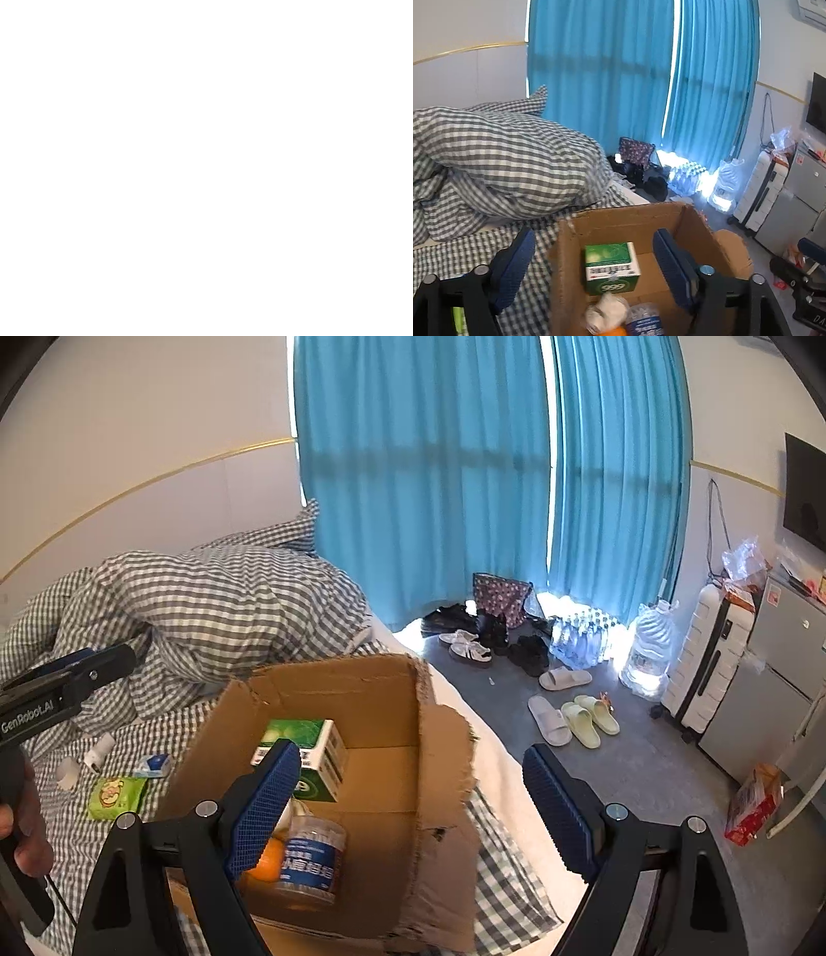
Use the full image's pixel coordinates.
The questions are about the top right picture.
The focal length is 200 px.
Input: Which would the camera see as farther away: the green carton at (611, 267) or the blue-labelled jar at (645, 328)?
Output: green carton
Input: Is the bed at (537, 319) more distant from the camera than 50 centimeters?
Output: No.
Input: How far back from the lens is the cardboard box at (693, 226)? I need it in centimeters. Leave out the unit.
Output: 34.8
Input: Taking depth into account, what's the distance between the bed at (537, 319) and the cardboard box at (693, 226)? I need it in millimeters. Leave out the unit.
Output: 345
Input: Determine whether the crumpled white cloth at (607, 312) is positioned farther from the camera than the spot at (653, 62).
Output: No.
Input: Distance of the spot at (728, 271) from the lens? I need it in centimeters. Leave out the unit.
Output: 23.7
